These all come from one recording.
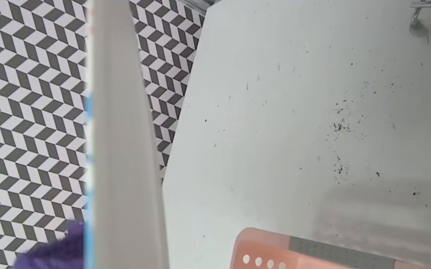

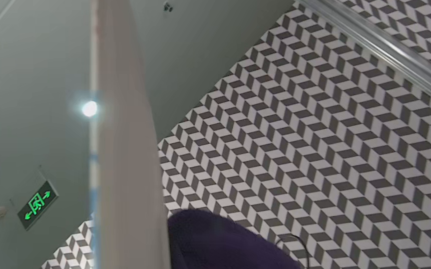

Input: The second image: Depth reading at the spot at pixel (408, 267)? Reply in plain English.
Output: The camera is 68.5 cm from the spot at pixel (408, 267).
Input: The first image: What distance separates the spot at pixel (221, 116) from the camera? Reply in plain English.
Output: The camera is 54.4 cm from the spot at pixel (221, 116).
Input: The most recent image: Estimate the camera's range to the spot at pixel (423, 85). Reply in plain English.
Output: 75.5 cm.
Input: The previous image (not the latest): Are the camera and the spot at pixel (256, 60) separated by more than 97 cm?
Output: No
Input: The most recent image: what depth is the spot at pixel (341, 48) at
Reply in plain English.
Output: Around 80.6 cm.
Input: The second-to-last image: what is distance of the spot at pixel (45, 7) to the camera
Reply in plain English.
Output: 53.8 cm, roughly.
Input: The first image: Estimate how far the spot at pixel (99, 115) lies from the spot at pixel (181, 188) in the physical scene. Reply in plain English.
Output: Around 51.7 cm, point to point.
